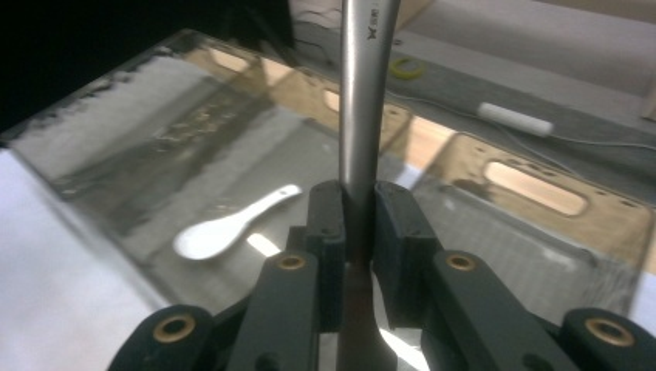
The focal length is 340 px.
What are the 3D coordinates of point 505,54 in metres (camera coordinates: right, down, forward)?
(0.883, -0.651, 1.661)

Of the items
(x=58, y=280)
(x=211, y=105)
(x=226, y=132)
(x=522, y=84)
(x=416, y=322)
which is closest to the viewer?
(x=416, y=322)

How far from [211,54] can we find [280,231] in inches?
13.13

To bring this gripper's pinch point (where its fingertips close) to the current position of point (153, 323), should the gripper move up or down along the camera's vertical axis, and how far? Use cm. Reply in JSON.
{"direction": "down", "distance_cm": 1.6}

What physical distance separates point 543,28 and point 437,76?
0.720m

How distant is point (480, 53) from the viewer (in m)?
1.689

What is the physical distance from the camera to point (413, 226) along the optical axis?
0.075 m

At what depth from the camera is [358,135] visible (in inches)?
3.28

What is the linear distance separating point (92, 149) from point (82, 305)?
0.224 metres

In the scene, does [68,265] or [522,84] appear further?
[522,84]

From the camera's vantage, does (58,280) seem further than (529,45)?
No

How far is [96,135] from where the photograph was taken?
0.461 m

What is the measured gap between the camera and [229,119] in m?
0.457

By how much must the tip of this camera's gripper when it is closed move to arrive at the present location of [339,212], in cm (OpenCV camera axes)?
(-0.6, 0.0, -3.3)

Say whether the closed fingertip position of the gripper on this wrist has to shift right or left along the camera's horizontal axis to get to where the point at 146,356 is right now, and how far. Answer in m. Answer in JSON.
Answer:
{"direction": "left", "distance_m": 0.035}

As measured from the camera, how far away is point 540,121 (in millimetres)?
1364

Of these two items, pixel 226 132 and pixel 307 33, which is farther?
pixel 307 33

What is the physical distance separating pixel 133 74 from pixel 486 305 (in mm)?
633

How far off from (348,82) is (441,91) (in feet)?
5.196

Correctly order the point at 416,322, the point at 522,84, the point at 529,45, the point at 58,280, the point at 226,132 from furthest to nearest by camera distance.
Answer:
the point at 529,45 > the point at 522,84 > the point at 226,132 > the point at 58,280 > the point at 416,322

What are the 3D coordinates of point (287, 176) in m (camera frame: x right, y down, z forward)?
(-0.046, -0.010, 0.386)

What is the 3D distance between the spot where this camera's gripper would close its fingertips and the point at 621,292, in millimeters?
222

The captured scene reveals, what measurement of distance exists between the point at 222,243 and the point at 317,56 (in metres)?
1.533

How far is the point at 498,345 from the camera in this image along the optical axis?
4.7 centimetres

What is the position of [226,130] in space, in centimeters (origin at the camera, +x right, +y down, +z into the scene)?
(-13.3, -7.2, 44.2)

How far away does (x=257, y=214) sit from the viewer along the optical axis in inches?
13.62

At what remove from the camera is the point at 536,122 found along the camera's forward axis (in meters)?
1.351
